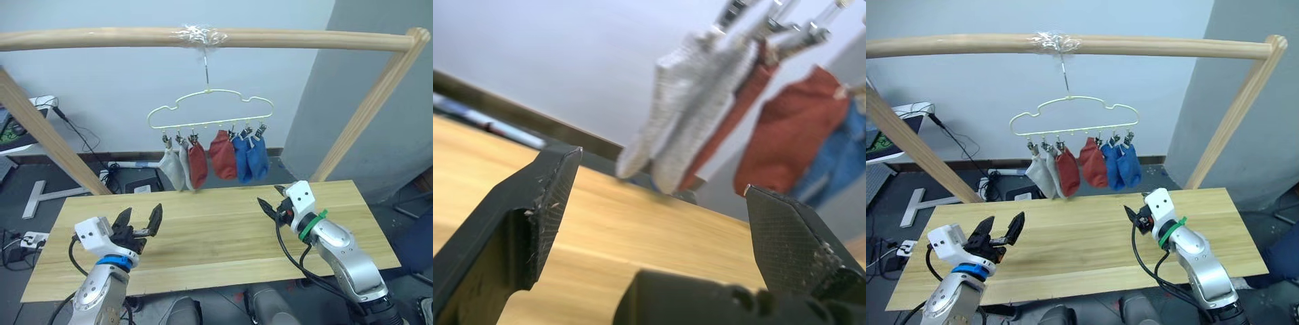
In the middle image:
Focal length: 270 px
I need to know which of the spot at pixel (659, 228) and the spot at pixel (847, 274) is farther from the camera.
For the spot at pixel (659, 228) versus the spot at pixel (847, 274), the deeper object is the spot at pixel (659, 228).
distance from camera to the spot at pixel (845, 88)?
As far as I can tell, the spot at pixel (845, 88) is 312 mm from the camera.
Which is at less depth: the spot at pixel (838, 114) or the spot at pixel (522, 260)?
Comparing the spot at pixel (838, 114) and the spot at pixel (522, 260), the smaller distance from the camera belongs to the spot at pixel (522, 260).
